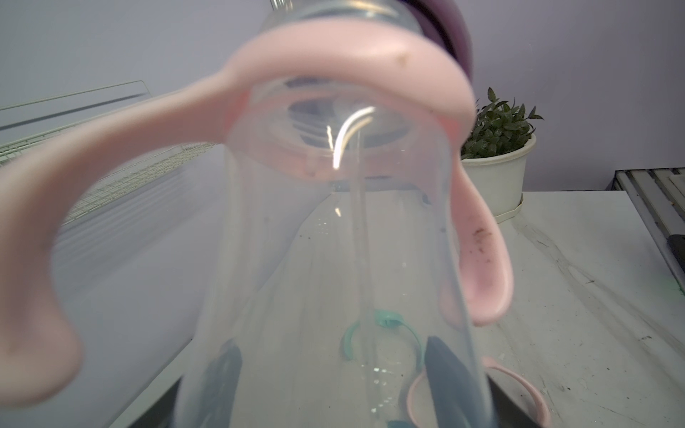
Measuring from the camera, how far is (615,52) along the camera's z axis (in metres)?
0.44

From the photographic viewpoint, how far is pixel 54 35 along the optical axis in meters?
0.34

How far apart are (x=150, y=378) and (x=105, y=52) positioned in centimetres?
55.2

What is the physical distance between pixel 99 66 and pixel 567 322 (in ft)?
2.54

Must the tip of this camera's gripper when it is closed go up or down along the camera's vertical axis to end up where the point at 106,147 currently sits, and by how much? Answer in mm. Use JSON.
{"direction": "up", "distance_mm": 63}

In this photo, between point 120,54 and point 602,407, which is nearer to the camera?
point 602,407

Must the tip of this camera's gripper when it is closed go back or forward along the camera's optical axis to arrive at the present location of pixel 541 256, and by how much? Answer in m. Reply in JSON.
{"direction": "forward", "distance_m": 0.314}

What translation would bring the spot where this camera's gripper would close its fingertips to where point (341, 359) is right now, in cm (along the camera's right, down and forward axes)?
(0.5, 9.1, 15.0)

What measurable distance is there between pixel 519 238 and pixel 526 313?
16.4 centimetres

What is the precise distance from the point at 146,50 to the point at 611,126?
0.91 meters

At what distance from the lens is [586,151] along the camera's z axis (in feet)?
1.71

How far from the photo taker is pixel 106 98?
0.39 m

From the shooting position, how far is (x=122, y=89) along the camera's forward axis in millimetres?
408

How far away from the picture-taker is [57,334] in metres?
0.06

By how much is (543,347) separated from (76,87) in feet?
2.43

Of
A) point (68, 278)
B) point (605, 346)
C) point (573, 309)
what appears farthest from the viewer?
point (68, 278)

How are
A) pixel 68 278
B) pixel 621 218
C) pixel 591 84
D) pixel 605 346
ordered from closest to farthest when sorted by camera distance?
pixel 605 346, pixel 68 278, pixel 621 218, pixel 591 84

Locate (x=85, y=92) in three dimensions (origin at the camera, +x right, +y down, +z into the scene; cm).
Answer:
(-38.9, -17.3, 37.2)

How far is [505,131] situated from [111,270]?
0.75 m

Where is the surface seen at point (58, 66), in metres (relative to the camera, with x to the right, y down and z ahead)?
(-0.407, -0.198, 0.350)

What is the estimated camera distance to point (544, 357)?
295 millimetres

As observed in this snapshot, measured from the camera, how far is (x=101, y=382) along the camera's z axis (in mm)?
413

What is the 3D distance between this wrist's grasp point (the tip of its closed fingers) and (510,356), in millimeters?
328

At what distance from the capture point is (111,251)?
1.375 feet

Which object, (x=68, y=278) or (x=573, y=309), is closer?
(x=573, y=309)

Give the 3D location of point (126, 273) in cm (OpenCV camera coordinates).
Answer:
(-38.1, 10.7, 43.6)
